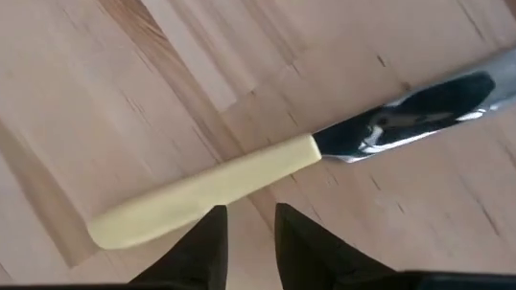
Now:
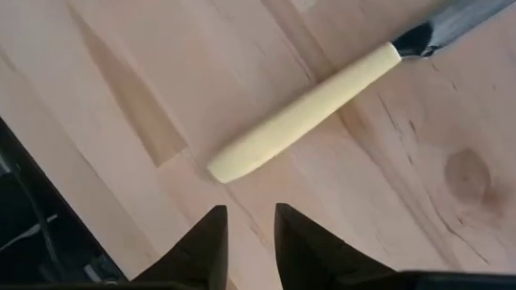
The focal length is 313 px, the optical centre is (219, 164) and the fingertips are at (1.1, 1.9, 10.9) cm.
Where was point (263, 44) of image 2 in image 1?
[174, 135]
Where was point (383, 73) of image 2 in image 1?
[302, 167]
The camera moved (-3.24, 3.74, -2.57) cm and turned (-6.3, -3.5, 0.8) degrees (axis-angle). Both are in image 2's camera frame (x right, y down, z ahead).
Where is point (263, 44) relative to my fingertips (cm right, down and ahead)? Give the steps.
In image 1: (174, 135)
Lens distortion: small
Without the rotation = (174, 135) rotated by (6.3, 3.5, -0.8) degrees = (192, 101)
Parallax in x = 192 - 263 = -71 px
Pixels from centre = 192 - 219 = -27 px
Depth = (focal length × move right - pixels from centre × move ahead) / parallax = (313 × (-3.24) - (-27) × (-2.57)) / (-71) = (-1014.12 - 69.39) / (-71) = -1083.51 / (-71) = 15.3 cm
Right of the camera = (x - centre x) × depth / focal length = (263 - 219) × 15.3 / 313 = 2.2 cm
Down from the camera = (y - centre y) × depth / focal length = (44 - 164) × 15.3 / 313 = -5.9 cm
Offset = (right, down, depth) - fingertips = (2.2, -5.9, 15.3) - (1.1, 1.9, 10.9) = (1.1, -7.8, 4.4) cm
Is that point where the fingertips would close? no
